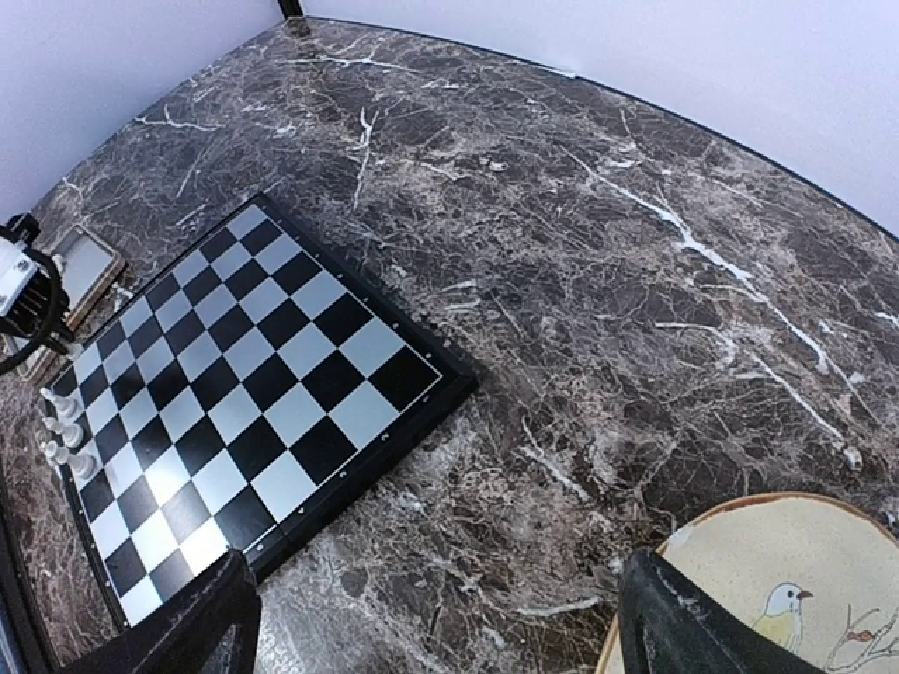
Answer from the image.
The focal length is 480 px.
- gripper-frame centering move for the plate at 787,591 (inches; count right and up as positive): [7.1, -4.2]
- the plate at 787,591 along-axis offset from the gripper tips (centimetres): 4.3
